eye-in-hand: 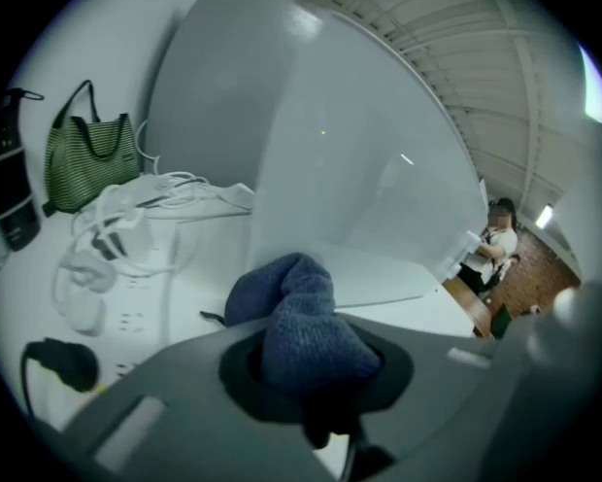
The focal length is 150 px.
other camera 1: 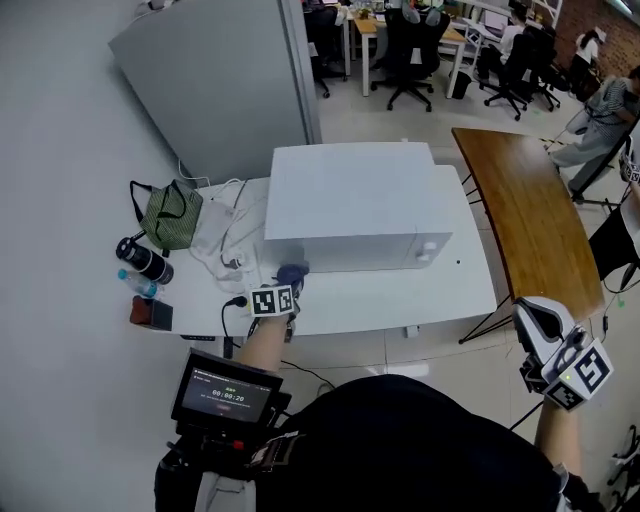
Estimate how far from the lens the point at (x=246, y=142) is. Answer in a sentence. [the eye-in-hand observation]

It's roughly 42.6 centimeters from the lens.

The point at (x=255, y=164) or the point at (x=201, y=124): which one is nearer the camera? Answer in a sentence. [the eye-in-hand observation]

The point at (x=201, y=124) is closest.

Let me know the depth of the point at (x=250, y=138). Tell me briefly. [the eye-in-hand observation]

Around 42.2 centimeters.

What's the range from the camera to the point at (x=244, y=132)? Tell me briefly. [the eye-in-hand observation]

About 40.3 centimeters from the camera.

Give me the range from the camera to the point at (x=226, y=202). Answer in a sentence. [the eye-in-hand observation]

Its depth is about 37.5 centimeters.

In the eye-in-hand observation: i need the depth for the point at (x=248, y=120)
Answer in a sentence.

I'd estimate 38.3 centimeters.

